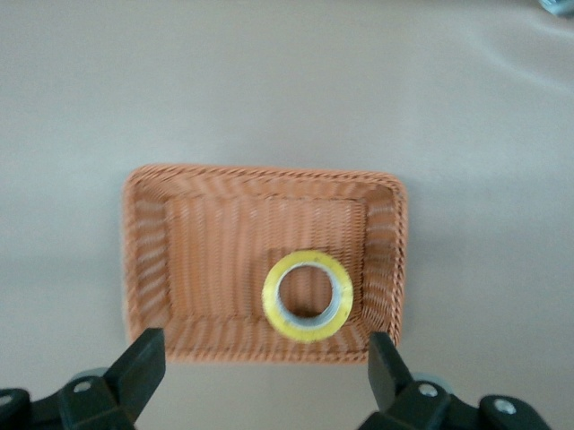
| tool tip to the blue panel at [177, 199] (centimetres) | not in the image |
